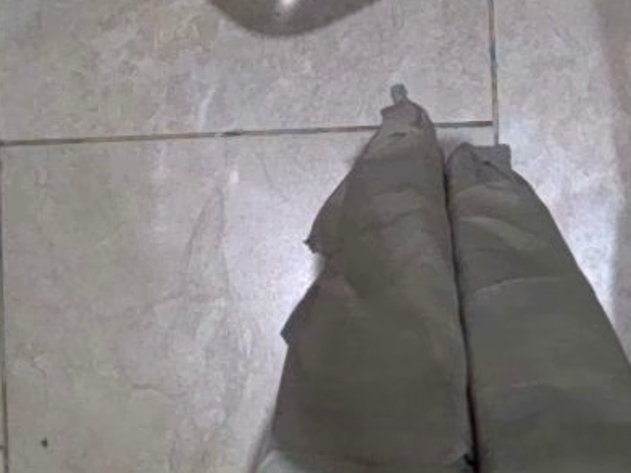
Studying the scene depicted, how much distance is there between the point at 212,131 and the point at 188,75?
0.04m

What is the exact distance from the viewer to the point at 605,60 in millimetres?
702

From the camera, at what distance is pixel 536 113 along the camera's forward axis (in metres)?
0.70

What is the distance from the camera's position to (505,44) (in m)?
0.71

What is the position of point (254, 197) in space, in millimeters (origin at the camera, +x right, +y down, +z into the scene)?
(-41, -27, 713)

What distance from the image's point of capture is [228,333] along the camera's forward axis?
0.71 meters

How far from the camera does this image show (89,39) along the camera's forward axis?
2.362 feet

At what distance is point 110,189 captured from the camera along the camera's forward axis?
718 millimetres

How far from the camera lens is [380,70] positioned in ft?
2.33

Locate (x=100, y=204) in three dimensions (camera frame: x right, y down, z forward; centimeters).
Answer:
(-14.5, -2.3, 71.8)

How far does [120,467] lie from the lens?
0.71m

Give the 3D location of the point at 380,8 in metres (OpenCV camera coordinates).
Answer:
(0.044, -0.155, 0.710)

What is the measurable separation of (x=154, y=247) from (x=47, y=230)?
7.4 centimetres

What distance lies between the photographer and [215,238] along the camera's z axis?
71.4 cm
